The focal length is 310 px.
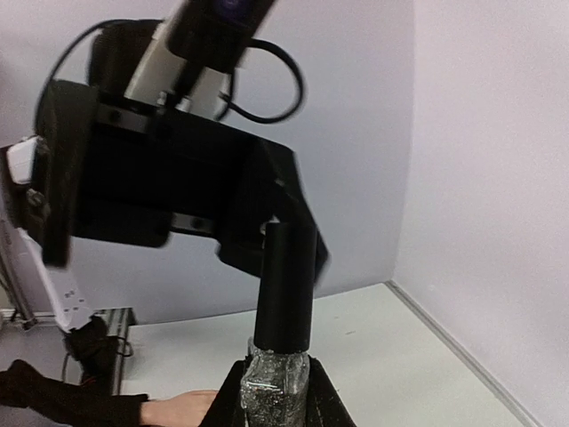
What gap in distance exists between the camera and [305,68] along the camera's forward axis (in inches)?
23.64

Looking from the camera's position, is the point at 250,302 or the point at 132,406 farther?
the point at 250,302

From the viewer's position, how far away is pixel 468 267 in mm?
580

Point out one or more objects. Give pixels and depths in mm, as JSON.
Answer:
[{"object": "small bottle", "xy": [276, 377], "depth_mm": 71}]

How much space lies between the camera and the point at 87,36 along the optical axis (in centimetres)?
45.3

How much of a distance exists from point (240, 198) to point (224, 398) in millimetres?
100

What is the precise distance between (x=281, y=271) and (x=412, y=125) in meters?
0.77

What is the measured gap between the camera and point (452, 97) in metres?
0.57

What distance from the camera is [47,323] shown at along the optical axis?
608mm

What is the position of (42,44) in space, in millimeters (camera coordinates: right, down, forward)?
(-478, -344, 425)

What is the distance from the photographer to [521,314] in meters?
0.44

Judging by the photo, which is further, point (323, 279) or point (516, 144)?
point (323, 279)

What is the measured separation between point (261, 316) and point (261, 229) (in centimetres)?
6.8

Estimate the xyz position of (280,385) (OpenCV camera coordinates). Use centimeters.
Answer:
(0.1, 4.3, 6.9)

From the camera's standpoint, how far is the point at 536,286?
40.6cm

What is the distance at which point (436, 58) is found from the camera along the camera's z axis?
0.59m

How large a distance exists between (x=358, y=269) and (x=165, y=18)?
777mm
